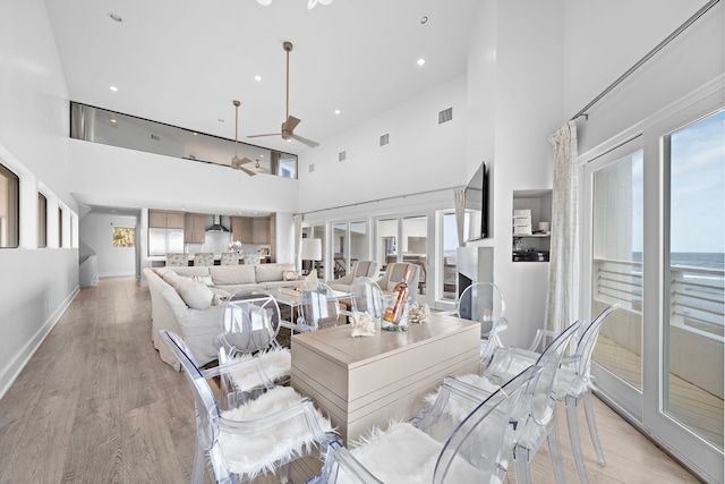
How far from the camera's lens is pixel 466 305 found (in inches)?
113

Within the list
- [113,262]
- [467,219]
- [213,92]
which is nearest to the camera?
[467,219]

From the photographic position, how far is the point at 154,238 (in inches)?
354

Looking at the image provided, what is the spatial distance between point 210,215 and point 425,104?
8232 millimetres

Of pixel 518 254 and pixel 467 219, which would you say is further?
pixel 467 219

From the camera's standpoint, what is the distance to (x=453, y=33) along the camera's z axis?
4352mm

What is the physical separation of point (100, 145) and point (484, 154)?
8248mm

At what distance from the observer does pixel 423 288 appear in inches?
248

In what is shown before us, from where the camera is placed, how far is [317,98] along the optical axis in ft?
20.7

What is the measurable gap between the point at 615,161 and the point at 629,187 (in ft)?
0.90

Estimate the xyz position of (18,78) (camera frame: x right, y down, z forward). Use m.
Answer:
(-3.38, -1.60, 2.85)

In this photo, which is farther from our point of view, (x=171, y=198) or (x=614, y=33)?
(x=171, y=198)

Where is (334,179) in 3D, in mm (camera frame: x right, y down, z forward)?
(-813, -1825, 8500)

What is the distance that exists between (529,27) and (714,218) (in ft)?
8.70

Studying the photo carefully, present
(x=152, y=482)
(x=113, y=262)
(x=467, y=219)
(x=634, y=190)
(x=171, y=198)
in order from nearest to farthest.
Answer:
(x=152, y=482) → (x=634, y=190) → (x=467, y=219) → (x=171, y=198) → (x=113, y=262)

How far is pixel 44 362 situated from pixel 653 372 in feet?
18.3

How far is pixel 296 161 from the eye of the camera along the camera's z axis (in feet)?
32.9

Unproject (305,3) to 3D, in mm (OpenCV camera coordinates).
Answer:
(-753, -3133, 3822)

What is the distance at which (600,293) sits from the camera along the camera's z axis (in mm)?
2781

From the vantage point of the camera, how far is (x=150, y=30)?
4293mm

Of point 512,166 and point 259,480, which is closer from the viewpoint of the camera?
point 259,480

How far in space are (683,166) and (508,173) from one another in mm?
1419

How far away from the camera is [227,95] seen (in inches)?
245
